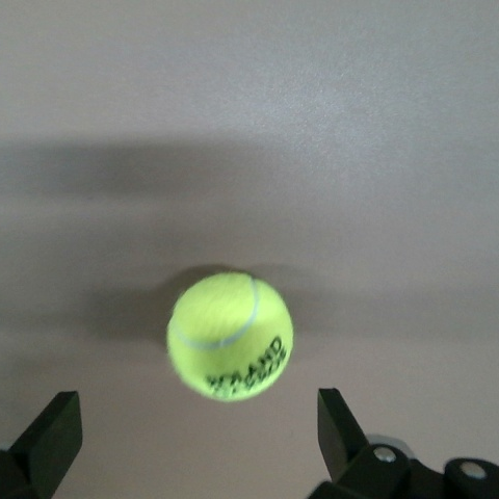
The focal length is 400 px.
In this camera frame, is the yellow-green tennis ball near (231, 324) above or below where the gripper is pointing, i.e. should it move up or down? up
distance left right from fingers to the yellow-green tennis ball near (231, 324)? 14 mm right
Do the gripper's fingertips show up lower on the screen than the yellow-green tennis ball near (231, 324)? yes
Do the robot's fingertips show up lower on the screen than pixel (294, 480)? no
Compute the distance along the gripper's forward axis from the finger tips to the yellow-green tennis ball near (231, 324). 30 mm
